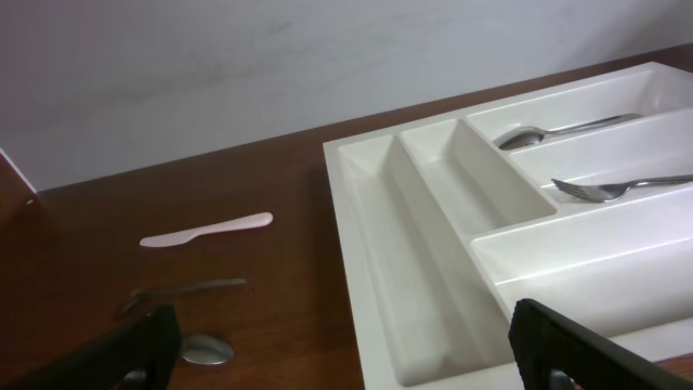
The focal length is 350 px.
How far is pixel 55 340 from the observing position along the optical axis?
33.4 centimetres

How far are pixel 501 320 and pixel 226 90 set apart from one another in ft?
1.678

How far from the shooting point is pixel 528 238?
27.0 cm

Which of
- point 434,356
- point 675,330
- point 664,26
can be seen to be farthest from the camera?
point 664,26

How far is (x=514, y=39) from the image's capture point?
561 millimetres

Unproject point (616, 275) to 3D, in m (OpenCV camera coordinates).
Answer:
(0.208, 0.062, 0.269)

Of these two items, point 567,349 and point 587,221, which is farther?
point 587,221

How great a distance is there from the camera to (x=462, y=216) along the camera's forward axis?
0.358 m

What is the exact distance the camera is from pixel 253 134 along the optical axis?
0.606 m

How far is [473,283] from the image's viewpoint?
256 millimetres

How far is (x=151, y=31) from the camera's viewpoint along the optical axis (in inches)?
20.12

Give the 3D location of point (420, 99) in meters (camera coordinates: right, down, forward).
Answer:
(0.125, -0.165, 0.600)

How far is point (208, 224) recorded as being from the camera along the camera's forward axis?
437 millimetres

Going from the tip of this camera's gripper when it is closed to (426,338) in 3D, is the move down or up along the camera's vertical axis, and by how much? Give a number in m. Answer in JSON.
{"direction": "down", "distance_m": 0.073}

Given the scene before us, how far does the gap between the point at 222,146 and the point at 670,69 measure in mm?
638

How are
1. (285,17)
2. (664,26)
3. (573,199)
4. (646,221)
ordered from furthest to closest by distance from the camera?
(664,26)
(285,17)
(573,199)
(646,221)

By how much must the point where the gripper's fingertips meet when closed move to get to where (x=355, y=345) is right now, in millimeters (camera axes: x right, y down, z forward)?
(7, 80, 171)

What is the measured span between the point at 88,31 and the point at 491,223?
60.2 centimetres

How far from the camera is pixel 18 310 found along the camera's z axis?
1.245ft

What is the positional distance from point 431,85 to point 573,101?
8.65 inches

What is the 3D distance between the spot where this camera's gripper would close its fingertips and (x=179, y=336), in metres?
0.047

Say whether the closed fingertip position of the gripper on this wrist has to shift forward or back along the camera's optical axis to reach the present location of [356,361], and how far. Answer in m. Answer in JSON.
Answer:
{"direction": "forward", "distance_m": 0.161}

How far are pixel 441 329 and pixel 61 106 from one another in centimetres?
64.6

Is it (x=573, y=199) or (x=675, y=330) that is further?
(x=573, y=199)

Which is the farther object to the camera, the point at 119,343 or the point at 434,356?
the point at 434,356

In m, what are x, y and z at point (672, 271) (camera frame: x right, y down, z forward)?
(0.245, 0.057, 0.262)

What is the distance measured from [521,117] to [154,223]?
0.493 meters
